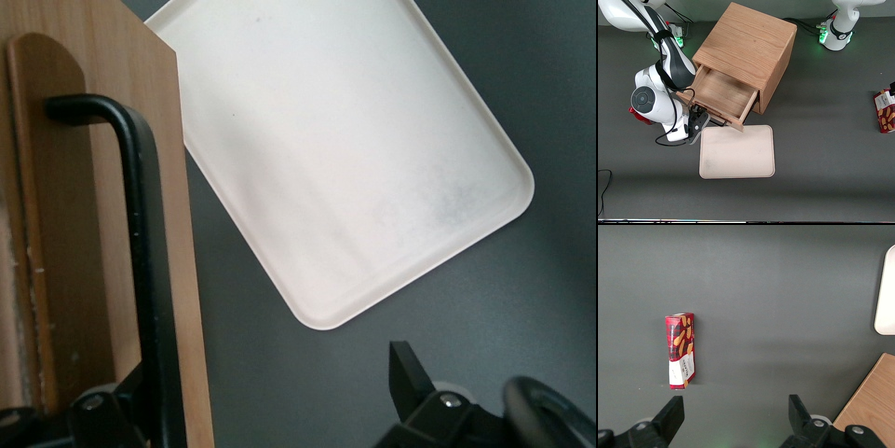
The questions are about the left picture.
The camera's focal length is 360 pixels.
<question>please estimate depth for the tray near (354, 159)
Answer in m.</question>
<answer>0.364 metres</answer>
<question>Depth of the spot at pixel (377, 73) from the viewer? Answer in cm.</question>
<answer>35.5 centimetres</answer>
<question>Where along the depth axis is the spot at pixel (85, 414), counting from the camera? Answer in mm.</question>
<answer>94 millimetres</answer>
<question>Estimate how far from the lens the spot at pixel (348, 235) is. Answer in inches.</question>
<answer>14.5 inches</answer>
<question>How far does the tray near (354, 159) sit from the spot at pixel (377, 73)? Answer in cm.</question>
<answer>8.7 centimetres</answer>
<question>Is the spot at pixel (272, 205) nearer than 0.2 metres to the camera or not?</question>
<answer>Nope</answer>
